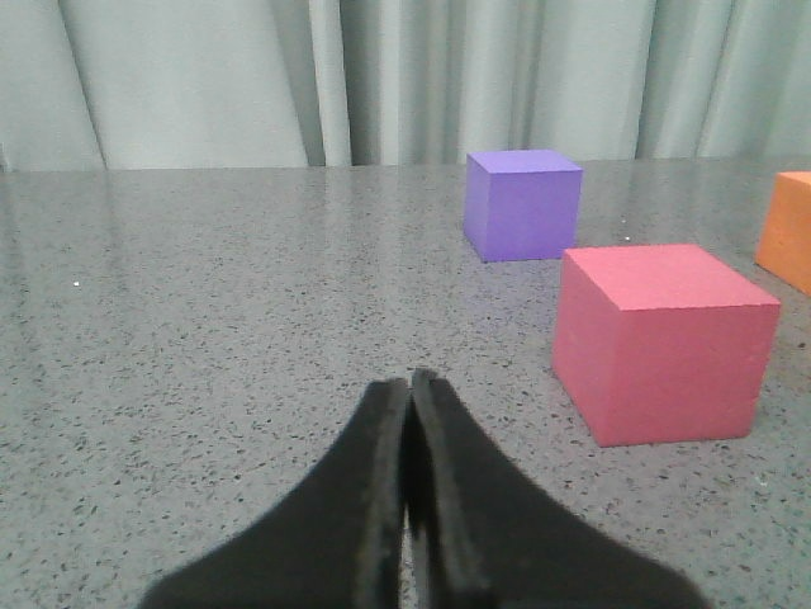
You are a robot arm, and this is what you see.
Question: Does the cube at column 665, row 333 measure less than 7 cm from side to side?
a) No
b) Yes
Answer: a

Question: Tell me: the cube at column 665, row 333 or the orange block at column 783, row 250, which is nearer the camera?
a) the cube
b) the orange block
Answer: a

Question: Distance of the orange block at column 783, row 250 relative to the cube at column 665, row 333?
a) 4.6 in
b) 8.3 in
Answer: b

